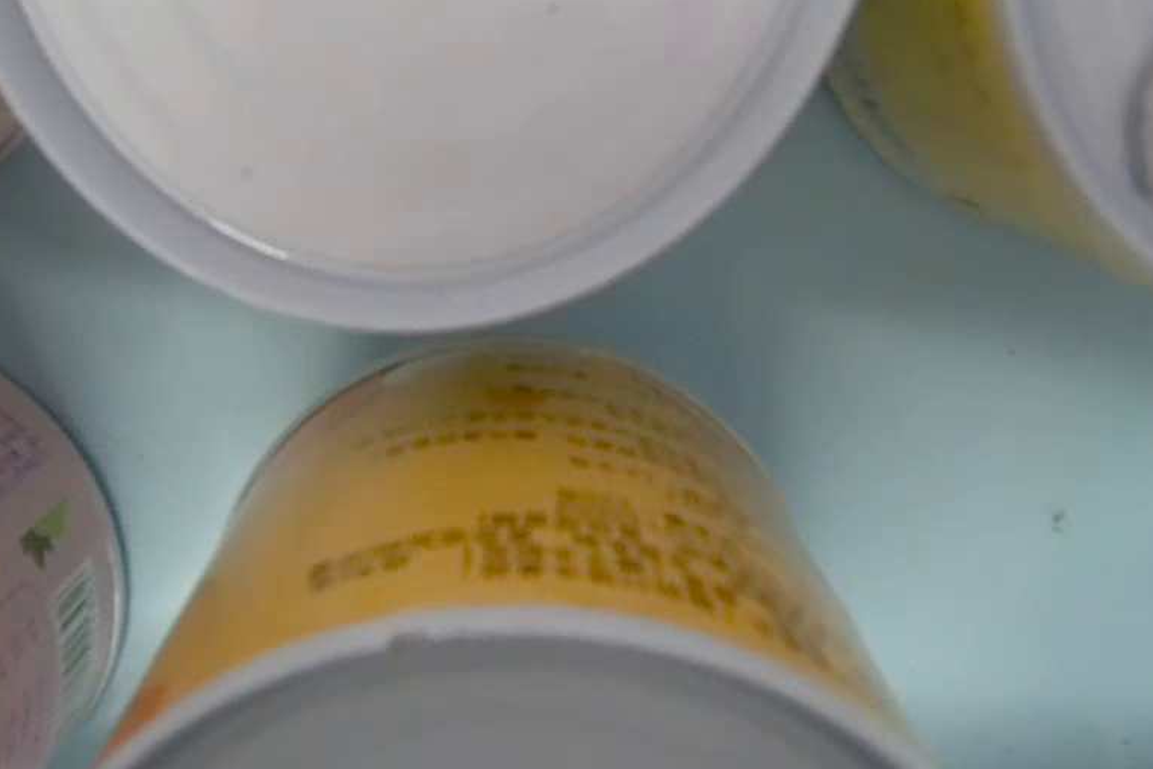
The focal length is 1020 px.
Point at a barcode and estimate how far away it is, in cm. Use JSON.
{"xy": [80, 589], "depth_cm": 15.0}
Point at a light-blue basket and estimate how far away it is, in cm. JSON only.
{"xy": [1140, 526], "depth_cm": 15.0}
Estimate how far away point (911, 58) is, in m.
0.103
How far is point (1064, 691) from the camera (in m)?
0.156
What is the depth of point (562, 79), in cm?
8.2
